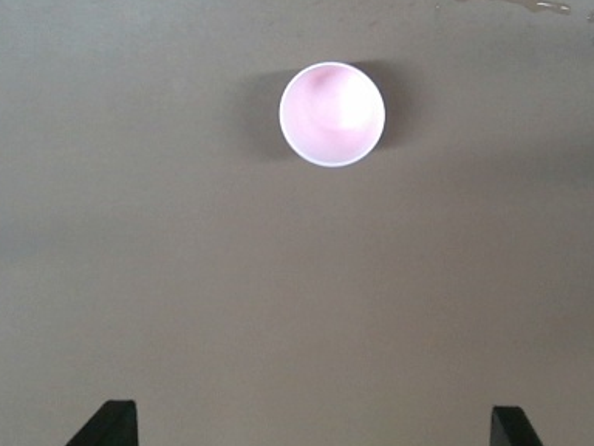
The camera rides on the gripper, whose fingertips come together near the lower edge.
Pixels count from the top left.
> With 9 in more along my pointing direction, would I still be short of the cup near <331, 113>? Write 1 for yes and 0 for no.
1
